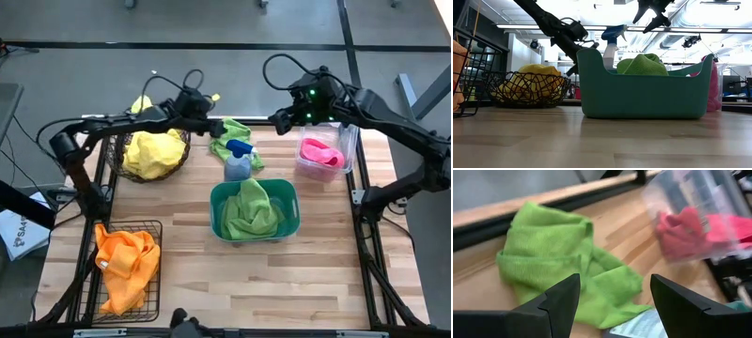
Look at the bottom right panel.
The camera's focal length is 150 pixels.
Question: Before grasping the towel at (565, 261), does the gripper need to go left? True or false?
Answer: True

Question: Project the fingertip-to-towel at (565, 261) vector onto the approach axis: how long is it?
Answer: About 8.7 cm

